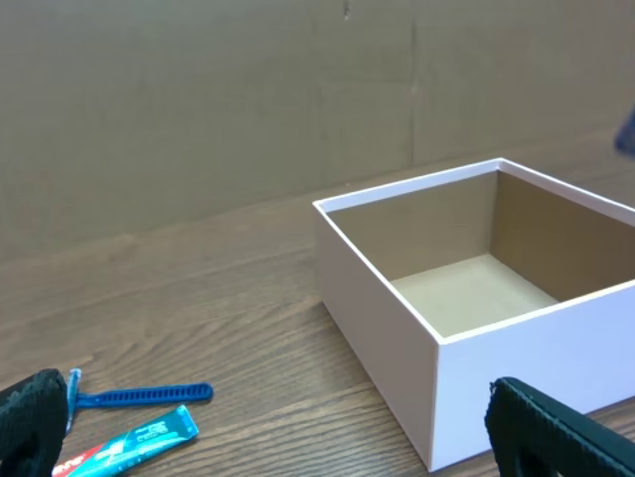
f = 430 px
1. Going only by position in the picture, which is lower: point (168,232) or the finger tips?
The finger tips.
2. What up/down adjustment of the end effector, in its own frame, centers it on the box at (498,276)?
13.7 cm down.
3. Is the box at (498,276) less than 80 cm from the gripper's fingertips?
Yes.
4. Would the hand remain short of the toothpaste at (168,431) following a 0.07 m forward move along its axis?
Yes.
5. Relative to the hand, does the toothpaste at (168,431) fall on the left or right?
left
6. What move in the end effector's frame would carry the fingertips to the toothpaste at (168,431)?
7.6 cm left, 17.1 cm down and 13.1 cm forward.
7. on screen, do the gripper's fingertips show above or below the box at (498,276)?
Below.
